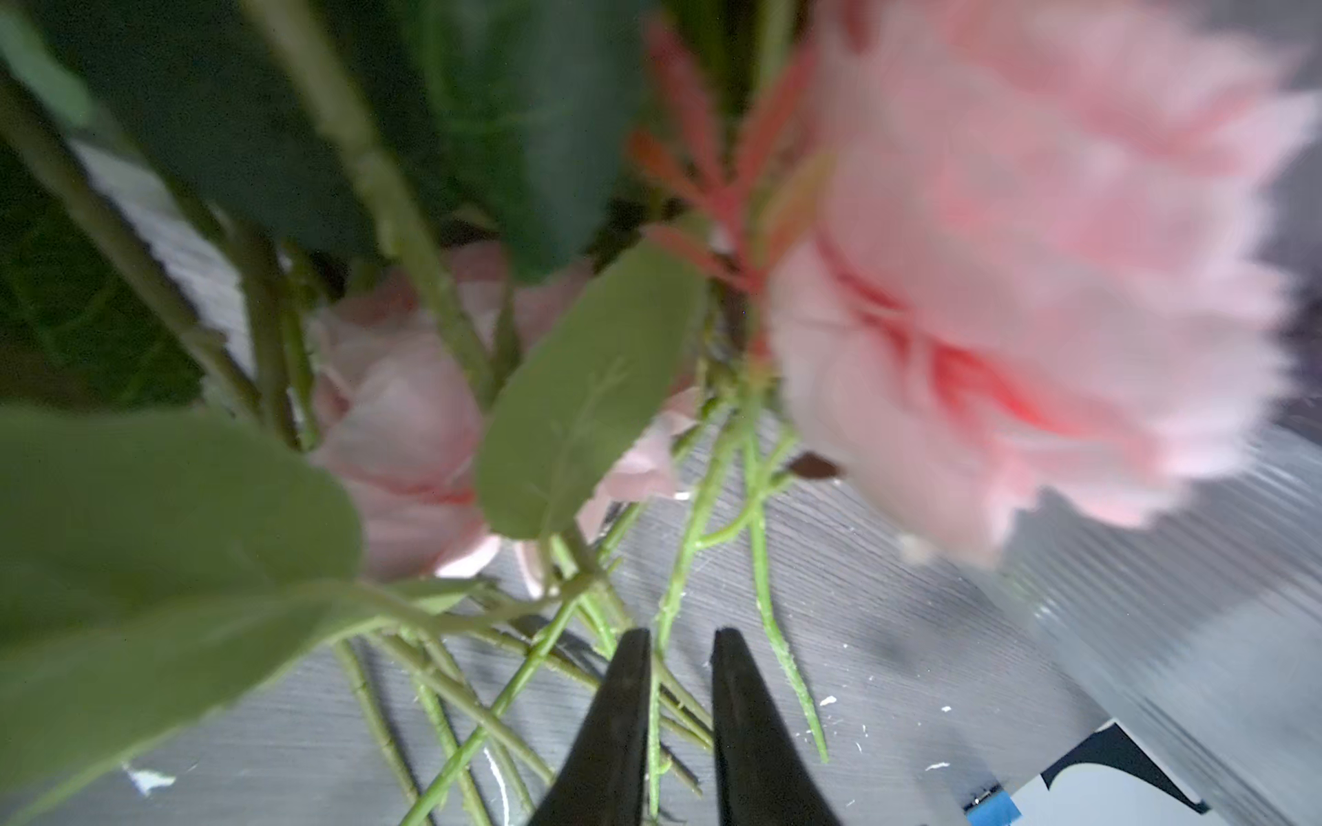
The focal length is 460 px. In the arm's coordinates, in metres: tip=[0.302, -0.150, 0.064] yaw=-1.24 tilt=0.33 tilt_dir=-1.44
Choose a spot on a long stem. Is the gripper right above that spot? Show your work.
Long stem: at (131, 250)
Going straight down, the gripper lands at: (613, 481)
Gap right in the image ≈ -0.080 m
Gap up in the image ≈ 0.071 m
Image right, in the arm's axes = (cos(yaw), sin(yaw)) = (cos(-1.24), sin(-1.24)) = (0.325, -0.946)
Image up, in the arm's axes = (-sin(yaw), cos(yaw)) = (0.946, 0.325)
Move = gap right × image right + gap up × image up = -0.080 × (0.325, -0.946) + 0.071 × (0.946, 0.325) = (0.041, 0.099) m
Goal = tip + move = (0.302, -0.150) + (0.041, 0.099) = (0.343, -0.051) m
Distance to move = √(0.041² + 0.099²) = 0.107 m
Lined up (within 0.02 m)? 0.107 ≥ 0.02, so no
